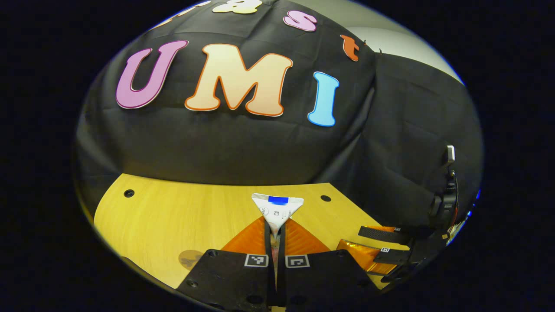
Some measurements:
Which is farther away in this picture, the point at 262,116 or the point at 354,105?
point at 354,105
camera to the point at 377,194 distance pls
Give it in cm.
68.7
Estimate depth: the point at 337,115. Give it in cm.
62.1
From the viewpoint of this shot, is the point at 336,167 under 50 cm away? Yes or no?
no
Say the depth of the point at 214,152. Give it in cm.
48.2
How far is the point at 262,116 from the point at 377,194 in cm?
83.3
